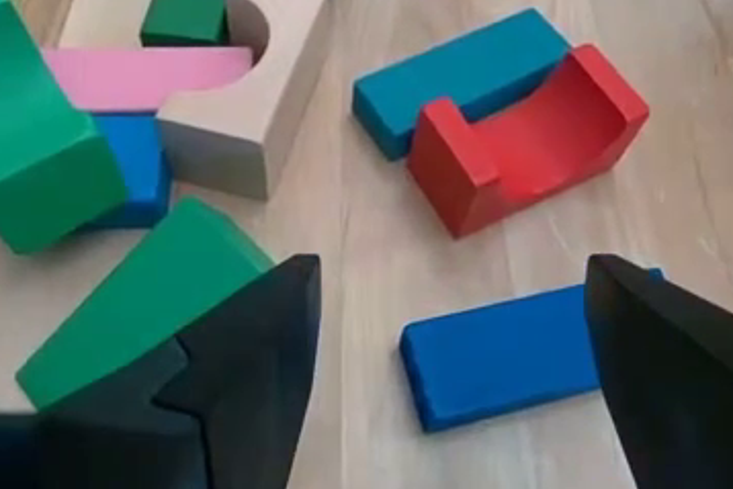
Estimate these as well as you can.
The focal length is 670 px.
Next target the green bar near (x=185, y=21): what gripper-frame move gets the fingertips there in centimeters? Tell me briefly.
To get to the green bar near (x=185, y=21): 7.5 cm left, 2.4 cm up and 11.3 cm forward.
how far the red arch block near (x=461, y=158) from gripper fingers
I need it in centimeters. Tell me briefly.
It measures 6.5 cm.
